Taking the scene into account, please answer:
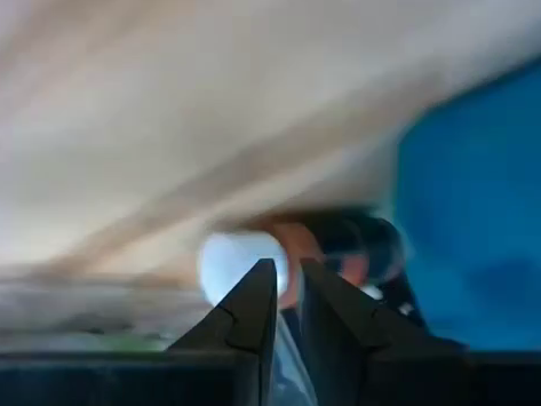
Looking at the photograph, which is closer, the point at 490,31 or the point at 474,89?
the point at 490,31

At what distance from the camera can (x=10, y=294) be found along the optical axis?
118 millimetres

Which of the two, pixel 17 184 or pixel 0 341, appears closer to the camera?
pixel 17 184

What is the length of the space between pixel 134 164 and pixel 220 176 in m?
0.026

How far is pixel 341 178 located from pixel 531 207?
0.058m

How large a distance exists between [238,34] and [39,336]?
0.471 feet

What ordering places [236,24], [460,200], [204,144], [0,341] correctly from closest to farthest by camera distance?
[236,24], [204,144], [460,200], [0,341]

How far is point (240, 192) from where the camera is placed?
11.8cm

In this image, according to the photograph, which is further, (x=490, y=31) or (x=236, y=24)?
(x=490, y=31)

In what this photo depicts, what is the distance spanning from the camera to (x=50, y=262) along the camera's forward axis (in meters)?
0.113

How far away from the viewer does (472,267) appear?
107 mm

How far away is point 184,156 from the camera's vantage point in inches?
3.50

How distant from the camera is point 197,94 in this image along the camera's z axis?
0.236 feet

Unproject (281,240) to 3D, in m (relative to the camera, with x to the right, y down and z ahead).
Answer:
(0.004, 0.014, 0.140)

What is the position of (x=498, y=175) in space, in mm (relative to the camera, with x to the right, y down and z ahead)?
(61, -7, 102)

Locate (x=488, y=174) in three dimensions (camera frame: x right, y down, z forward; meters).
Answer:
(0.059, -0.008, 0.103)

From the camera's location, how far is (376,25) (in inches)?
2.89

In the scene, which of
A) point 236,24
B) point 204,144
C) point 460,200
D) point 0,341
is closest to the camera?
point 236,24

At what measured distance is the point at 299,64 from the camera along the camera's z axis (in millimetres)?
75

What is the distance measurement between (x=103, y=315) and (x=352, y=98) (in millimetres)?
137

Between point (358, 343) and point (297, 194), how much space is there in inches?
3.09

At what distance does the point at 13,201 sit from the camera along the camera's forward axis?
80 millimetres

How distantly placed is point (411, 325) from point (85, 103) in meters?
0.070
